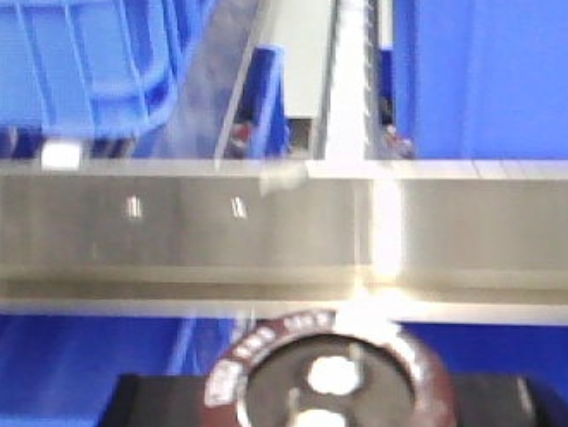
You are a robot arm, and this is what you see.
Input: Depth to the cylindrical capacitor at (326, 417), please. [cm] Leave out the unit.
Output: 9.8
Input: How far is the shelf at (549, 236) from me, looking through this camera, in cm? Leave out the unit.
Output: 46.7
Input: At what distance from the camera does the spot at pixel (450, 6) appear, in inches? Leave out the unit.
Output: 15.3
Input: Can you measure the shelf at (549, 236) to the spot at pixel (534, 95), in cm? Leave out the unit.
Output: 9.4
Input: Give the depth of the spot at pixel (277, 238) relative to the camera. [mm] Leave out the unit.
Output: 485
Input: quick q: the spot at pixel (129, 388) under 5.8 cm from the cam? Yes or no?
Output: No.
